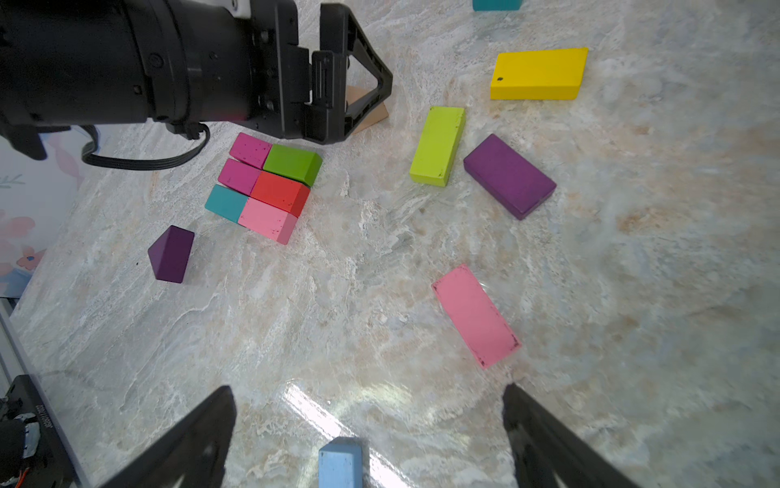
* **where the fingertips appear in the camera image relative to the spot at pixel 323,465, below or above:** Above.
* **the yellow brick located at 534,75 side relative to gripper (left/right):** Right.
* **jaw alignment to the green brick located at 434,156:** Right: 48 millimeters, up: 48 millimeters.
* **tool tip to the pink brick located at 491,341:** 109 millimeters.
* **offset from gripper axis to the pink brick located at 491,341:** Right: 75 millimeters, down: 42 millimeters.
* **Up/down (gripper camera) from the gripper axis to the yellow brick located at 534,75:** Up.
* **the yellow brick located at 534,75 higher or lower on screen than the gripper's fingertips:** Higher.
